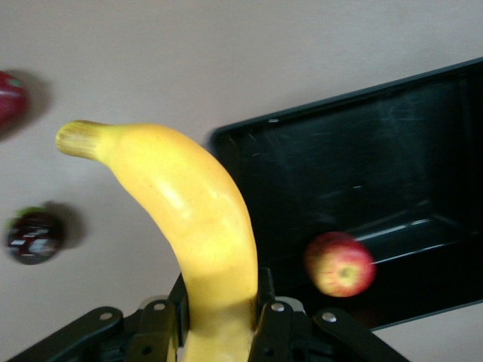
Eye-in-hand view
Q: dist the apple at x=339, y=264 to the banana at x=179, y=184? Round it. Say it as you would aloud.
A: twenty-six centimetres
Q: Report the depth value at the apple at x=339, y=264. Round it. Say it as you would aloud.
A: thirty-two centimetres
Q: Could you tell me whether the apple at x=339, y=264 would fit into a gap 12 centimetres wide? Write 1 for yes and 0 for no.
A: 1
